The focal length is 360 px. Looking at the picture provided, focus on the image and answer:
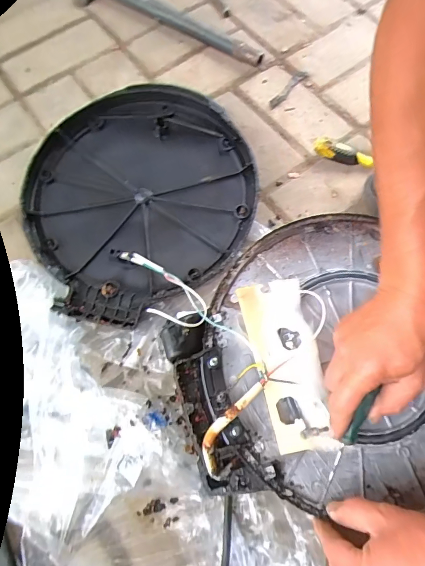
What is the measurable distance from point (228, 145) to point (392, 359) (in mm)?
362

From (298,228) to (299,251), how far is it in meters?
0.03

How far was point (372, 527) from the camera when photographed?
280 millimetres

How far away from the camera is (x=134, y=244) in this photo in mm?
476

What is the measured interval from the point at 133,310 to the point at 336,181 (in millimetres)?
345

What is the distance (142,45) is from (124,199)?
31.2 cm

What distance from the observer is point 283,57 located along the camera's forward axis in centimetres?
60.7

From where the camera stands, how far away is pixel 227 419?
331 millimetres

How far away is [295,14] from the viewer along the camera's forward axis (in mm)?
637

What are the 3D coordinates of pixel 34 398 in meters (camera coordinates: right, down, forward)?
(-0.191, 0.124, 0.383)

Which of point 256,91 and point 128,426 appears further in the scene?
point 256,91

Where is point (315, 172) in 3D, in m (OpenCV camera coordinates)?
(0.153, -0.164, 0.529)

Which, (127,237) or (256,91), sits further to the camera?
(256,91)

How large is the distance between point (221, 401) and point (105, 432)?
0.424 feet

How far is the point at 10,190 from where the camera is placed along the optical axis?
524 millimetres

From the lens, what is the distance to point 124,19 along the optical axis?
2.067ft

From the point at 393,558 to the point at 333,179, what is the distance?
17.53 inches

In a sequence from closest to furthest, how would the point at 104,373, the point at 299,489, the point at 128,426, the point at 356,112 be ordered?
1. the point at 299,489
2. the point at 128,426
3. the point at 104,373
4. the point at 356,112

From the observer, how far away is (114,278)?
0.46 m

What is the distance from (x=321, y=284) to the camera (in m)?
0.41

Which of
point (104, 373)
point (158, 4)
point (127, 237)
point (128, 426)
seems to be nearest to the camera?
point (128, 426)

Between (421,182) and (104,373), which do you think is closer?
(421,182)

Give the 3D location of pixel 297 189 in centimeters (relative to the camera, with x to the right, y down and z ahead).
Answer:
(12.3, -13.7, 52.0)
